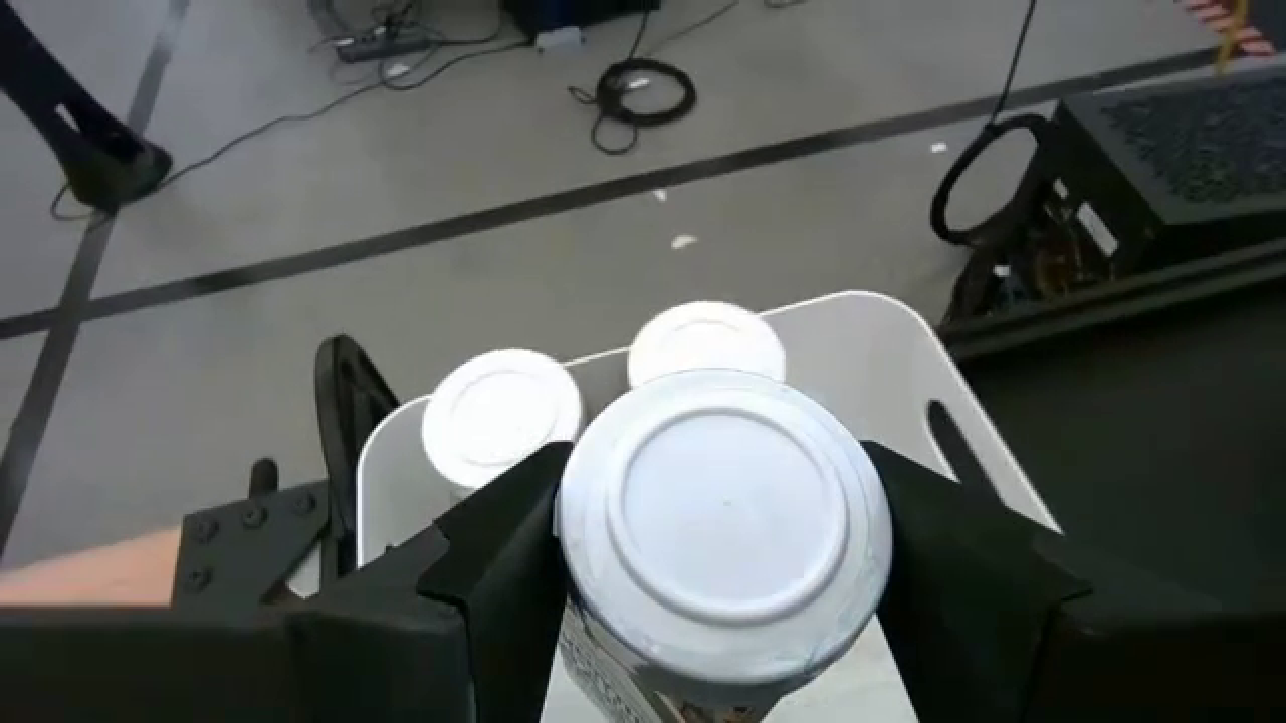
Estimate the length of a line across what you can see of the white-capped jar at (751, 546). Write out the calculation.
Physical size ≈ 4.4 cm
Endpoints: (563, 546), (891, 546)
Size in pixels = 891 - 563 = 328 px
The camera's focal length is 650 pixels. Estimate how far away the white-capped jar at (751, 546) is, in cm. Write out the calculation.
Distance = focal length × physical size / size in pixels = 650 × 4.4 / 328 = 8.7 cm
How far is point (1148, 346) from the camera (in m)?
0.305
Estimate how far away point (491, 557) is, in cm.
6.7
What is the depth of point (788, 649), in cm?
8.2
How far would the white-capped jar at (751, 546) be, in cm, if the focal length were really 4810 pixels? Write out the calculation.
Distance = focal length × physical size / size in pixels = 4810 × 4.4 / 328 = 64.5 cm
